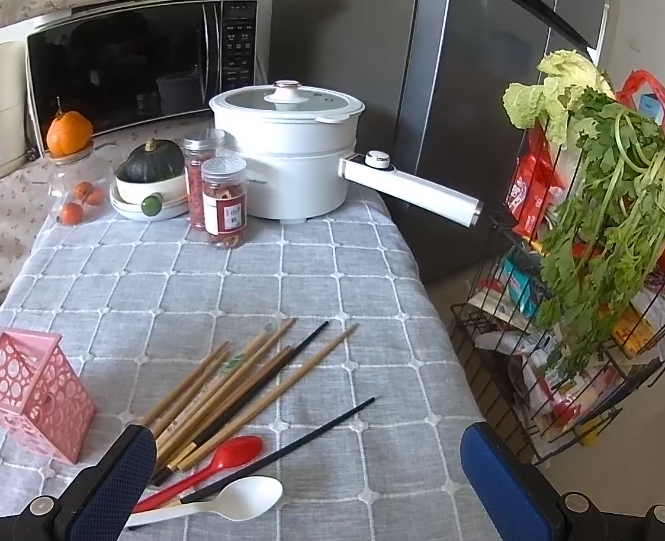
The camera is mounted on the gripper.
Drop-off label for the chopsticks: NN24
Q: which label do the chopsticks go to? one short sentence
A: The chopsticks go to NN24.
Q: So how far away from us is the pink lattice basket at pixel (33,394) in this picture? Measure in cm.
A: 18.5
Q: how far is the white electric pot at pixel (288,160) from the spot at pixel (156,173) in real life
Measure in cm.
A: 21.0
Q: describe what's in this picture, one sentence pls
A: A kitchen table with a grey cloth holds chopsticks, two spoons, a pink holder, jars and a white electric pot, with a microwave behind and a wire rack of groceries to the right.
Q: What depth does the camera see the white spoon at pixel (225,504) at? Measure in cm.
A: 23.0
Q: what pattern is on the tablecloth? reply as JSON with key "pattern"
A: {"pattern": "white grid lines"}
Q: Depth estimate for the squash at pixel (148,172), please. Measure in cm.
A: 50.2
